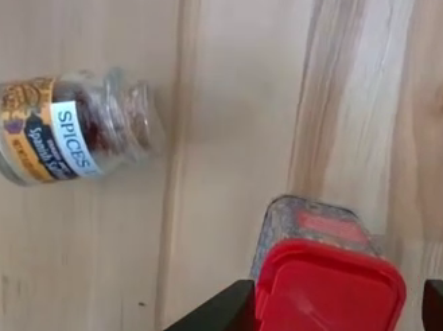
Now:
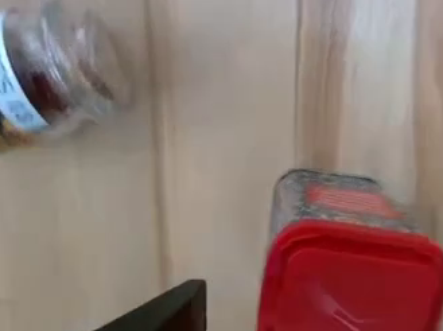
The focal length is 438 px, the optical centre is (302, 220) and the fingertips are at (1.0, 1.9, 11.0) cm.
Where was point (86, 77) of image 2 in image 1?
[133, 131]
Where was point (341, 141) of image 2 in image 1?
[327, 176]
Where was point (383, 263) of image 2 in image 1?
[352, 278]
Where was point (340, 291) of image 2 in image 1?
[316, 297]
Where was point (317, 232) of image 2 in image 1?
[303, 249]
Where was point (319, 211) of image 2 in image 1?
[307, 233]
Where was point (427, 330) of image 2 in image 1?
out of view
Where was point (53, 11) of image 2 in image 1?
[116, 77]
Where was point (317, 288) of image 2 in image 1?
[298, 293]
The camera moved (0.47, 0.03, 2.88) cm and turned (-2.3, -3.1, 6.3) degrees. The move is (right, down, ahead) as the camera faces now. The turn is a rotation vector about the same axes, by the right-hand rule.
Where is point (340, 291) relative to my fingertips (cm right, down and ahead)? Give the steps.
Match in image 1: (316, 297)
Lens distortion: small
Without the rotation = (316, 297) rotated by (2.3, 3.1, -6.3) degrees = (347, 276)
Parallax in y = 276 - 291 = -15 px
Pixels from centre = 276 - 220 = 56 px
Depth = (focal length * move down - pixels from centre * move ahead) / parallax = (438 * 0.03 - 56 * 2.88) / (-15) = (13.14 - 161.28) / (-15) = -148.14 / (-15) = 9.9 cm
Right of the camera = (x - centre x) * depth / focal length = (340 - 302) * 9.9 / 438 = 0.9 cm
Down from the camera = (y - centre y) * depth / focal length = (291 - 220) * 9.9 / 438 = 1.6 cm
From the fingertips = (right, down, depth) - fingertips = (0.9, 1.6, 9.9) - (1.0, 1.9, 11.0) = (-0.1, -0.3, -1.1) cm
If I closed now, would that point be between the fingertips? yes
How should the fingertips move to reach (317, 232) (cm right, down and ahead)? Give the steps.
Match in image 1: (303, 249)
Lens distortion: small
Without the rotation = (303, 249) rotated by (2.3, 3.1, -6.3) degrees = (329, 230)
Parallax in x = 329 - 317 = 12 px
Pixels from centre = 329 - 302 = 27 px
Depth = (focal length * move right - pixels from centre * move ahead) / parallax = (438 * 0.47 - 27 * 2.88) / 12 = (205.86 - 77.76) / 12 = 128.1 / 12 = 10.7 cm
Right of the camera = (x - centre x) * depth / focal length = (317 - 302) * 10.7 / 438 = 0.4 cm
Down from the camera = (y - centre y) * depth / focal length = (232 - 220) * 10.7 / 438 = 0.3 cm
From the fingertips = (right, down, depth) - fingertips = (0.4, 0.3, 10.7) - (1.0, 1.9, 11.0) = (-0.6, -1.6, -0.3) cm
If I closed now, would that point be between the fingertips? maybe
